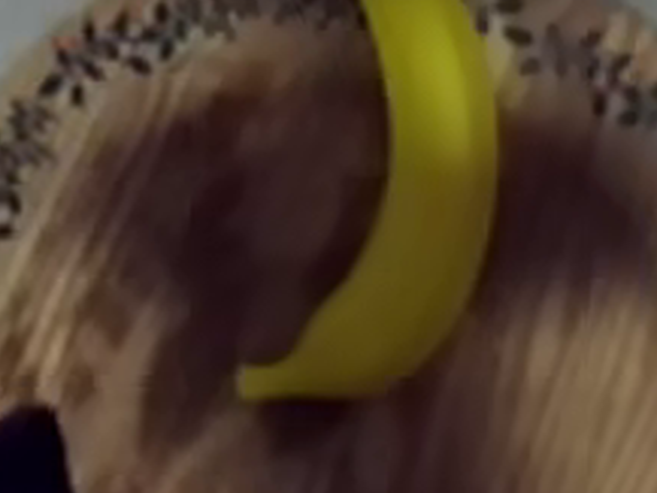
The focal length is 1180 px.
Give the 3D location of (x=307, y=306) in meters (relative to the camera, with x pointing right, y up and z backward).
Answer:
(-0.006, -0.019, -0.364)

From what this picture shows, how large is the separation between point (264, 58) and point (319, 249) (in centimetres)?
6.1

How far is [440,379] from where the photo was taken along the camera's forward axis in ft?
1.172

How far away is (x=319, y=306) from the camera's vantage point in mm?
363

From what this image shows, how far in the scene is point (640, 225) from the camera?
0.340 m

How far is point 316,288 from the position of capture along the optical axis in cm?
36.3

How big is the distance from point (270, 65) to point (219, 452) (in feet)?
0.401

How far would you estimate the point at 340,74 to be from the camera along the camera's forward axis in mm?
355

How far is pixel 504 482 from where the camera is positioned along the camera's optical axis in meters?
0.354

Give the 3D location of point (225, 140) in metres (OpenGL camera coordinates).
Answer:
(-0.032, 0.033, -0.363)

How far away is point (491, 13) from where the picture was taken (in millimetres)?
343

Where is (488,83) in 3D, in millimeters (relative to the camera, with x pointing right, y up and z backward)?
(45, 46, -325)

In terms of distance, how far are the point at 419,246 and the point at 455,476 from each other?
8.1 centimetres

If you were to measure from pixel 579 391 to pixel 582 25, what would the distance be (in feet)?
0.360

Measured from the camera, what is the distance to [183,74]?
1.184 ft

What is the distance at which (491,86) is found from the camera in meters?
0.325

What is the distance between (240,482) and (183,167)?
0.101 m
